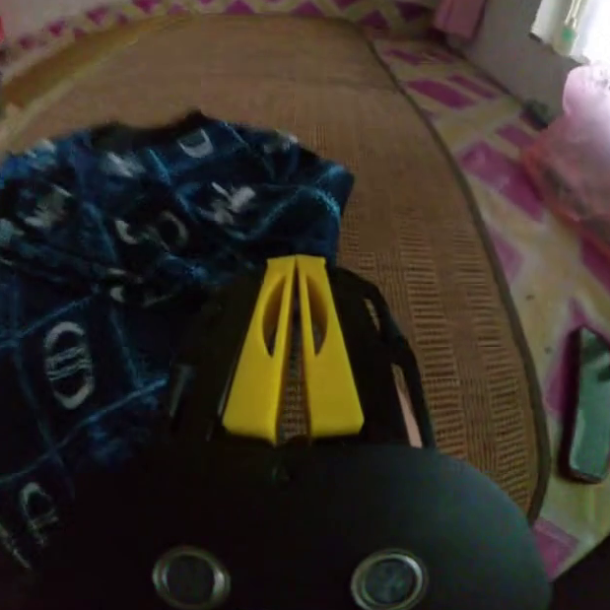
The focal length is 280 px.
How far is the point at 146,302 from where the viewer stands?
25.4 centimetres

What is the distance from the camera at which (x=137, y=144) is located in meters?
0.356

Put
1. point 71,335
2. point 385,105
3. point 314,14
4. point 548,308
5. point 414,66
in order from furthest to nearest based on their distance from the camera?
point 314,14, point 414,66, point 385,105, point 548,308, point 71,335

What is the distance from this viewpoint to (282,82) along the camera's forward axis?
536 mm

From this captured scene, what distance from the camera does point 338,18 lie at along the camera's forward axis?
118.8 cm

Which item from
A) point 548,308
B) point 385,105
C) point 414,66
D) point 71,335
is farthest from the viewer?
point 414,66

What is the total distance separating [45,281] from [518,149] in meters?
1.004

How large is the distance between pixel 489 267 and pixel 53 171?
2.333 feet

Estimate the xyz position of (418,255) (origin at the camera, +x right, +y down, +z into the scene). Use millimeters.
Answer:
(149, -61, 345)

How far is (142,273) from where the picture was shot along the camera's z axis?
0.862 feet

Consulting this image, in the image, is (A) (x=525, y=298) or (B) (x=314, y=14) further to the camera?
(B) (x=314, y=14)

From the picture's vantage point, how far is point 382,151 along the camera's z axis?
1.433ft

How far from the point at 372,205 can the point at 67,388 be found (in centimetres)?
42.5

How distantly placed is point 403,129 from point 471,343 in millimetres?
448

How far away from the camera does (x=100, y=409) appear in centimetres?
20.1

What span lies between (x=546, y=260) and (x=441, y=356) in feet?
0.969

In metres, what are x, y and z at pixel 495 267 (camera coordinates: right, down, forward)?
(0.277, -0.046, 0.351)

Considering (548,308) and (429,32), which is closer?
(548,308)

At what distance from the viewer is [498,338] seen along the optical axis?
1.005 ft

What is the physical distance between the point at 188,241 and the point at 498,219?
477 mm

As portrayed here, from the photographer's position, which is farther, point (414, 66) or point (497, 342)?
point (414, 66)

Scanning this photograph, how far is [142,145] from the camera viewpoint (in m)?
0.355

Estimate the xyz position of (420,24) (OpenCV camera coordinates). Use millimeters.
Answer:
(820, -1850, 1174)
